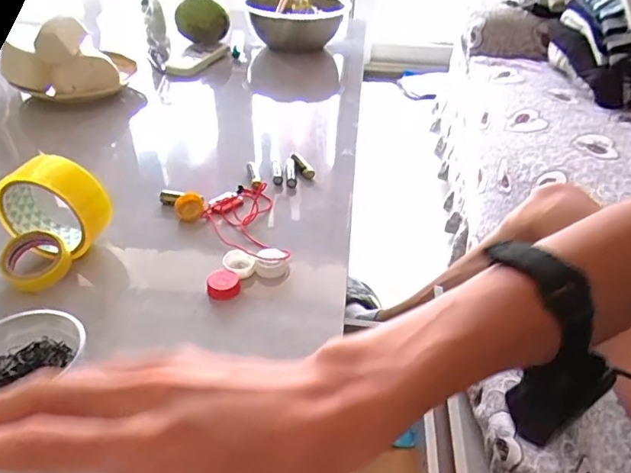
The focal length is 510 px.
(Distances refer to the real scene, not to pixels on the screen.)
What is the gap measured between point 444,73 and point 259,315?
1.795 m

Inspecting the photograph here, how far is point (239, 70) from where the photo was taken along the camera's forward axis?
1.005 meters

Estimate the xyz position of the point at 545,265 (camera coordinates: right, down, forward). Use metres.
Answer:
(0.126, 0.016, 0.278)

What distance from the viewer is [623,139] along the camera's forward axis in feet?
2.927

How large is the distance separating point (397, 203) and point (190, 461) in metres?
1.699

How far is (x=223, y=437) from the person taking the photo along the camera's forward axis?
0.209m

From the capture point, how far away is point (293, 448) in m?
0.220

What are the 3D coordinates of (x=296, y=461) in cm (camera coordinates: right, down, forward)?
(-0.8, 9.8, 22.2)

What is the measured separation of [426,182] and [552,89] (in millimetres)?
596

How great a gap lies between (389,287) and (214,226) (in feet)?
3.967

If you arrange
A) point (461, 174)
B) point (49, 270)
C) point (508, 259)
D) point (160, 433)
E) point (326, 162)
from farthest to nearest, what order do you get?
point (326, 162)
point (461, 174)
point (49, 270)
point (508, 259)
point (160, 433)

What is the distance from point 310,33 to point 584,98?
22.85 inches

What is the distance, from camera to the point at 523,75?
1177mm

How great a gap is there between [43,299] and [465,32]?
1.306 m

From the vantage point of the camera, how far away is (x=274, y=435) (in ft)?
0.711

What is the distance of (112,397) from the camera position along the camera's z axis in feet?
0.686

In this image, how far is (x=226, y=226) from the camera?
0.547m

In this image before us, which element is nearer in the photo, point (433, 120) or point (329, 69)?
point (329, 69)

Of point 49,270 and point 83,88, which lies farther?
point 83,88

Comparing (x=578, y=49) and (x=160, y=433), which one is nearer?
(x=160, y=433)

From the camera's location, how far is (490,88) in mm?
1176

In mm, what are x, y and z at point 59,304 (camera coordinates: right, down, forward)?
(-231, 61, 460)

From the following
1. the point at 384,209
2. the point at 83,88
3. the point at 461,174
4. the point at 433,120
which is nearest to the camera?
the point at 83,88
